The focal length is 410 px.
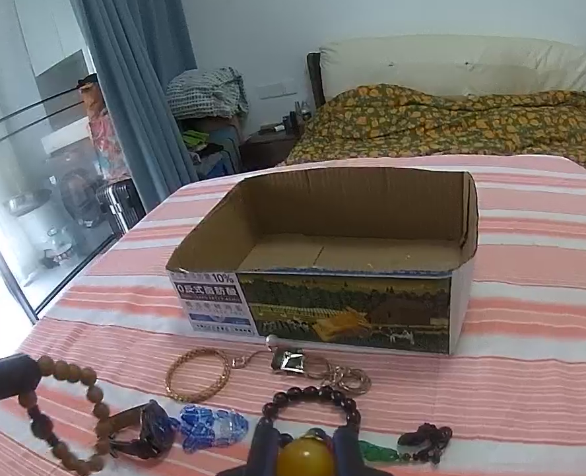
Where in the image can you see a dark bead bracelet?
[317,396]

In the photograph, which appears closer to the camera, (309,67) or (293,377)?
(293,377)

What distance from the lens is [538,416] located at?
0.789 ft

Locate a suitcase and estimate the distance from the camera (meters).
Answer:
(119, 205), 1.969 meters

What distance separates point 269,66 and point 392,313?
2.553 m

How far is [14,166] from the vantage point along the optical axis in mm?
2672

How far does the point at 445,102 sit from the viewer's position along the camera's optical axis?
204.0 cm

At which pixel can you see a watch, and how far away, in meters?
(149, 430), 0.271 meters

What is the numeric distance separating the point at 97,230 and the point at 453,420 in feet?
8.609

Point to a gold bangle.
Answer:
(197, 373)

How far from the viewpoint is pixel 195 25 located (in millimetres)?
2515

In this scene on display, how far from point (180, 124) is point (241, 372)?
7.667 ft

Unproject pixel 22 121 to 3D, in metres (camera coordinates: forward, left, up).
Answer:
(2.568, 2.073, 1.037)

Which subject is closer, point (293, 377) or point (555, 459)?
point (555, 459)

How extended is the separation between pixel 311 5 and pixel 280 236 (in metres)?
2.252

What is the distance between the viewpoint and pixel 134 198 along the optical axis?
6.464 feet

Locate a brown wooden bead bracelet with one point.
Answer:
(92, 400)

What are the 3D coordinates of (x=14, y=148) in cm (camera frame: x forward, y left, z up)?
(266.2, 220.2, 85.0)

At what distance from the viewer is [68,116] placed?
8.053ft

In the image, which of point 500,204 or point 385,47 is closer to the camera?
point 500,204

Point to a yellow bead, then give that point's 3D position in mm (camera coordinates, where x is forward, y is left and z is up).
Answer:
[306, 463], at (100, -4, -62)

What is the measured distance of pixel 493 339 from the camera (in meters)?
0.319

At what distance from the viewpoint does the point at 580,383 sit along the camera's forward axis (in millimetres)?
252
